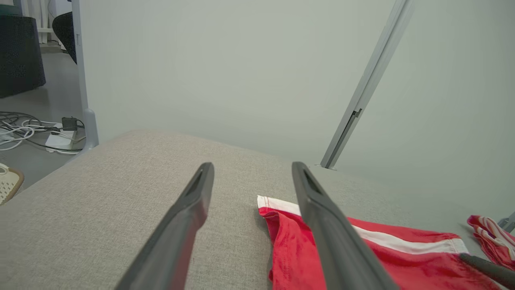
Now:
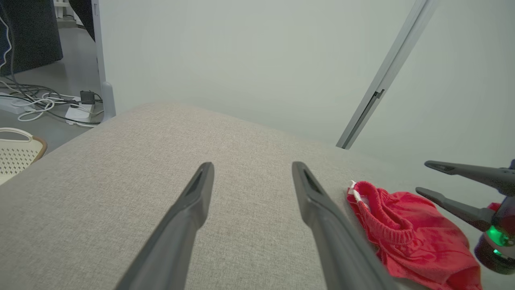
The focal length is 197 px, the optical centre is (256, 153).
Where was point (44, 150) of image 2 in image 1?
[21, 182]
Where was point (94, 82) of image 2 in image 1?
[77, 108]
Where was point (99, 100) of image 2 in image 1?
[82, 126]
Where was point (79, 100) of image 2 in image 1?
[60, 127]
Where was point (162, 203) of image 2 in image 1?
[139, 242]
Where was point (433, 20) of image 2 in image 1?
[401, 45]
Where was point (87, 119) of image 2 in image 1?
[69, 146]
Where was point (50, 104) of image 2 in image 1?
[29, 132]
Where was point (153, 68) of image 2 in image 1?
[137, 95]
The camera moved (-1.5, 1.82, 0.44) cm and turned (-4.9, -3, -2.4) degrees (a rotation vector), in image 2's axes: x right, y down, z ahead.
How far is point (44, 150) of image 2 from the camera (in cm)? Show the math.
Match in image 1: (21, 182)
Lens distortion: too large to triangulate
Depth ≈ 55.9 cm
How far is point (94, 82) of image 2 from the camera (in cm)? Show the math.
Match in image 1: (77, 108)
Lens distortion: too large to triangulate
Depth ≈ 134.0 cm
